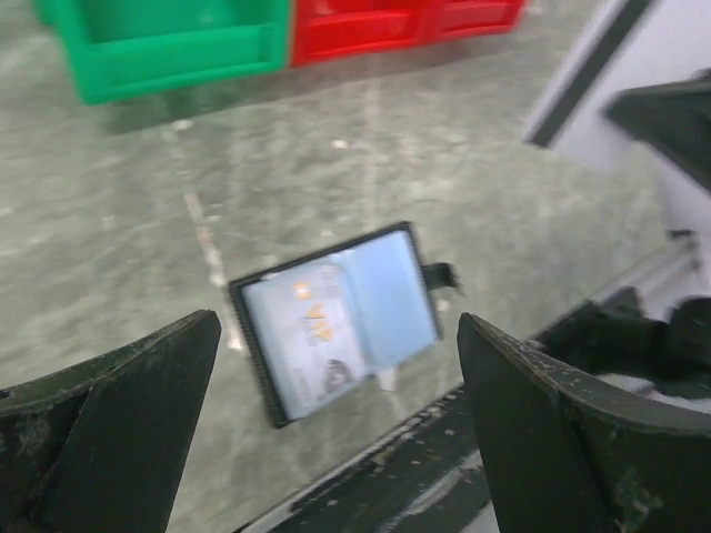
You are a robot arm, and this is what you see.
[request] Can you tell how far the surface at (x=271, y=172) is from the camera?
[reply] Approx. 298mm
[request] Is the distance from the camera to the surface at (x=390, y=184) greater than the distance to the surface at (x=149, y=112)? Return a boolean.
[reply] True
[request] In this picture, how far from the camera is the surface at (x=82, y=332)?
[reply] Approx. 238mm
[request] From the camera, how far is the surface at (x=114, y=192)?
[reply] Approx. 248mm
[request] How far away does the surface at (x=659, y=126) sit from the point where this was shot?
[reply] Approx. 200mm
